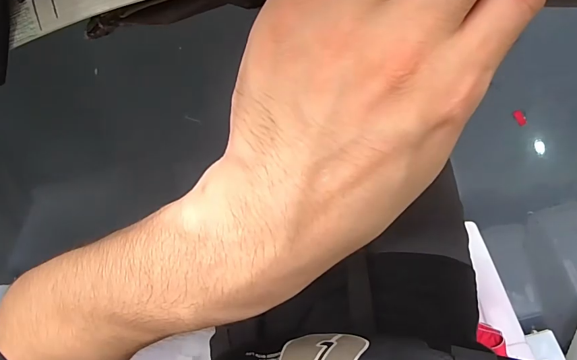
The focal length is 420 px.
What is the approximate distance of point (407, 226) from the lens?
1.514 feet

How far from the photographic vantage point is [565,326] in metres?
1.898

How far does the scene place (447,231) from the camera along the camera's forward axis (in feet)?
1.544

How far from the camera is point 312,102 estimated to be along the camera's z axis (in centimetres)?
11.8

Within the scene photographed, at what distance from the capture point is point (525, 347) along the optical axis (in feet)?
3.038

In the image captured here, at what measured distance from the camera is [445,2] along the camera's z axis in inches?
4.11

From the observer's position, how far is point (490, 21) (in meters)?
0.108

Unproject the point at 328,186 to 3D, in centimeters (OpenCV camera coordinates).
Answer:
(1.2, 0.2, 12.5)

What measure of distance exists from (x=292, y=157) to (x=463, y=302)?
0.397 metres

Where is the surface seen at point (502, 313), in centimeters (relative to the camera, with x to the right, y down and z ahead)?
(58.2, 39.2, 102.3)

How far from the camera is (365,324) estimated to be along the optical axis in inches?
15.21

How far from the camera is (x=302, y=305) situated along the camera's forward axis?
43.8 centimetres

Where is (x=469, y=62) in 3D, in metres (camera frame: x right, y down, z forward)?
(0.052, -0.035, 0.111)
